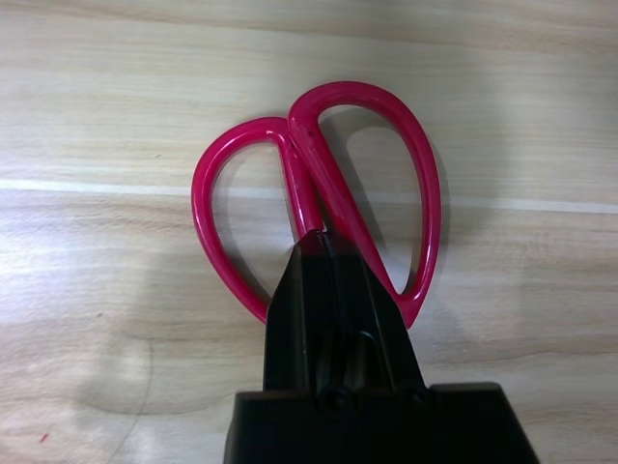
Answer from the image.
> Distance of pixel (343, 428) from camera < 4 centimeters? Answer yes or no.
No.
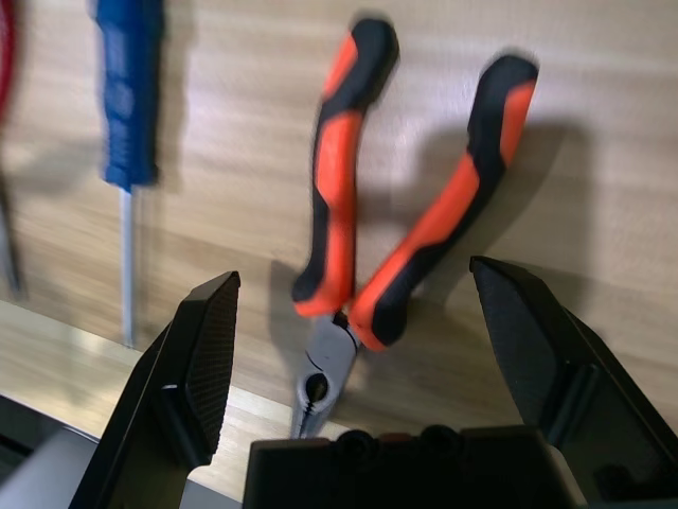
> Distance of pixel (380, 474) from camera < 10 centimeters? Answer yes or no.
Yes.
